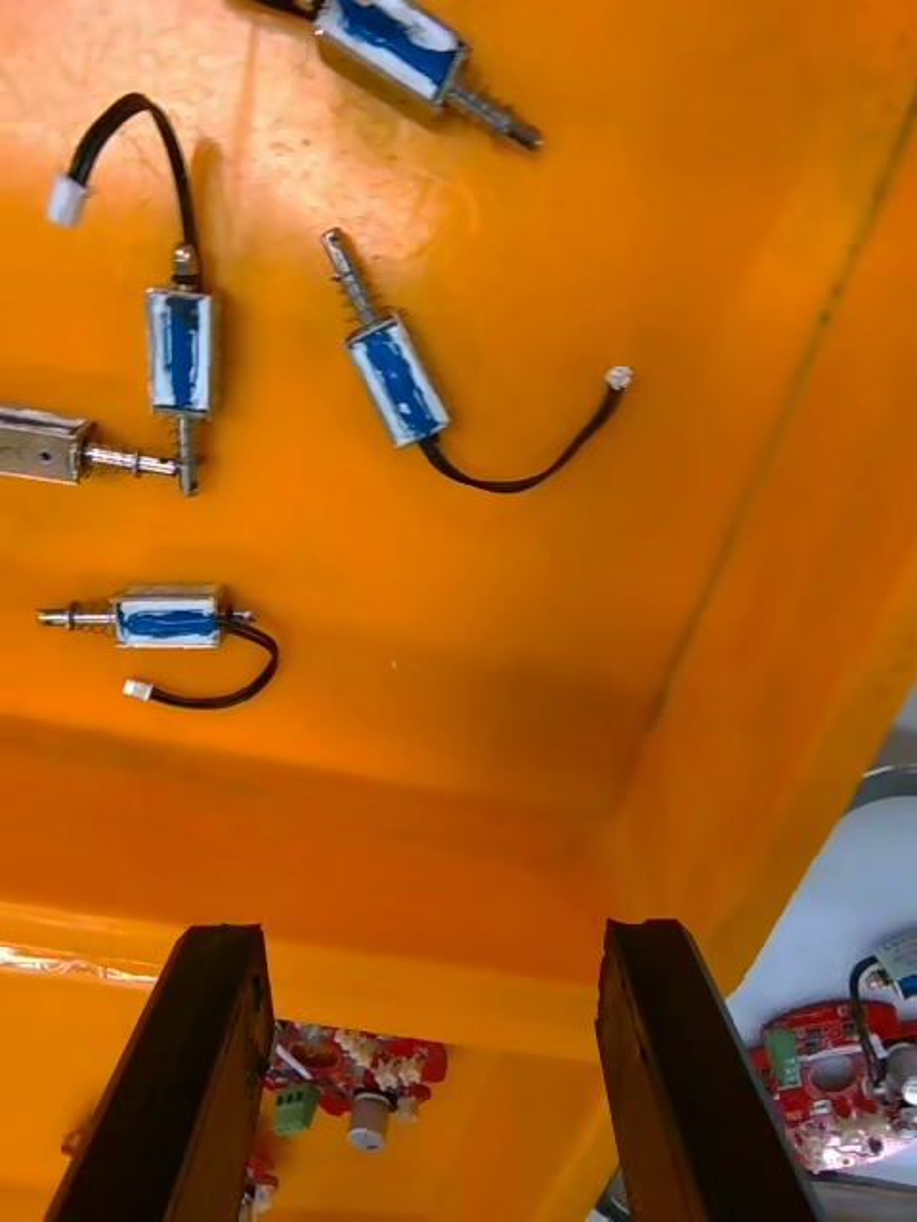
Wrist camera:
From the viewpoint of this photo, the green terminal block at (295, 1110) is 31 cm away.
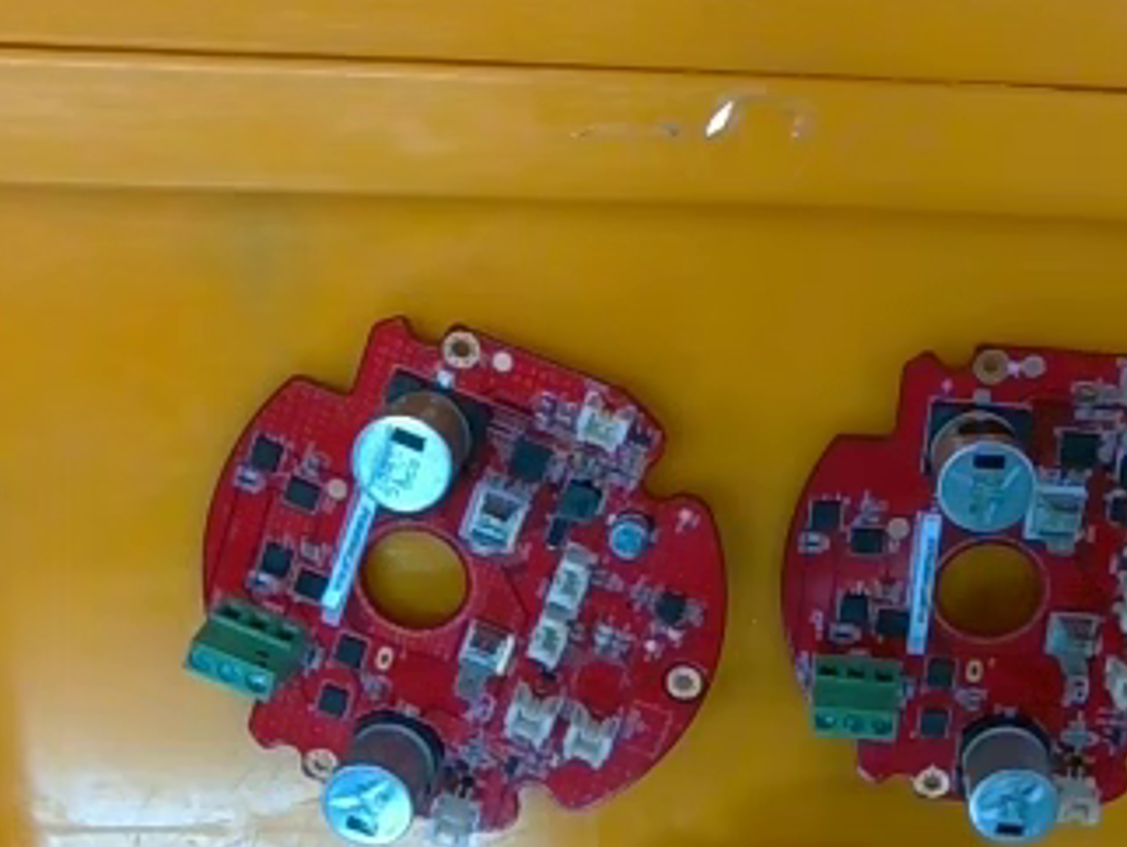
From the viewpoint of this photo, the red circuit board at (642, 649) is 24 cm away.
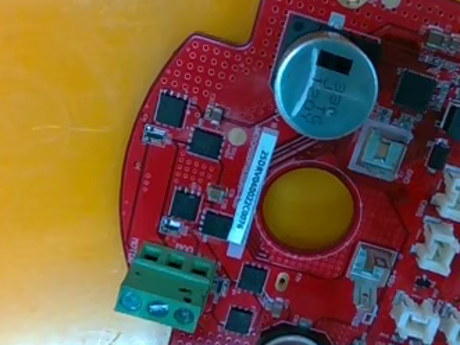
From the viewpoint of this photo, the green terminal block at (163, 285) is 10 cm away.
